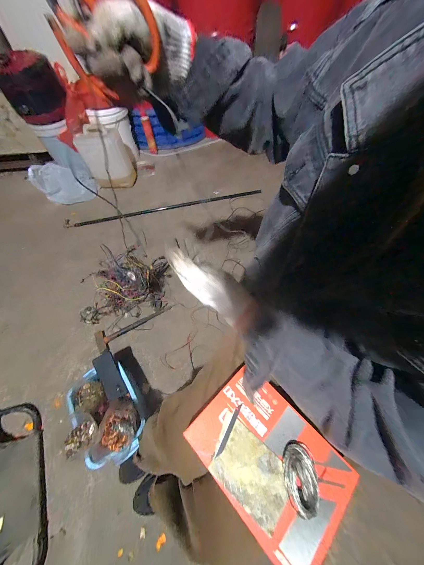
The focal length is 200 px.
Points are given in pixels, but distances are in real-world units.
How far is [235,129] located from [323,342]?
0.37 m

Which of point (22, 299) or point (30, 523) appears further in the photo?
point (22, 299)

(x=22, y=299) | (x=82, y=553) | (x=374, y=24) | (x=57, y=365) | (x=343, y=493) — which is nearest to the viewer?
(x=374, y=24)

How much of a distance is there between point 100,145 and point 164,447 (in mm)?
1595

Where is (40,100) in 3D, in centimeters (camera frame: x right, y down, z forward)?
(-93.3, -99.4, 107.0)

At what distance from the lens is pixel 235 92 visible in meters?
0.30

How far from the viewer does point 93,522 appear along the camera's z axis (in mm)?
644

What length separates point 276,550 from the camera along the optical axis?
9.46 inches

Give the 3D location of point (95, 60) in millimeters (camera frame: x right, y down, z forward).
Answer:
(-127, -243, 215)

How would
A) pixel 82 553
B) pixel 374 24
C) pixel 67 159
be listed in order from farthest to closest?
pixel 67 159 → pixel 82 553 → pixel 374 24

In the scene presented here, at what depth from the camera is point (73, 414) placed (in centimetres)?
62.5

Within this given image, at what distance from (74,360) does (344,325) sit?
1.04 meters

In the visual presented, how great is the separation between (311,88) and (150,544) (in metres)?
1.17

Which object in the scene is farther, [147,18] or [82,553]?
[82,553]

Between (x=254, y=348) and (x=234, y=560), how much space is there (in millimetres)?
874

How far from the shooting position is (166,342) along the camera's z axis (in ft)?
2.97

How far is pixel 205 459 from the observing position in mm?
284

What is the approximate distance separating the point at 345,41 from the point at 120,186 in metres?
1.49

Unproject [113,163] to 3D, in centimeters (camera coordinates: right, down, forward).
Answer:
(-67.1, -81.8, 134.4)

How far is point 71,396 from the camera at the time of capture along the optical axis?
647 millimetres

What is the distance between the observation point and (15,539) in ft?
1.92

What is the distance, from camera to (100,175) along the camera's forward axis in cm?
133.4

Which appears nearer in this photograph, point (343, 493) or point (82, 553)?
point (343, 493)
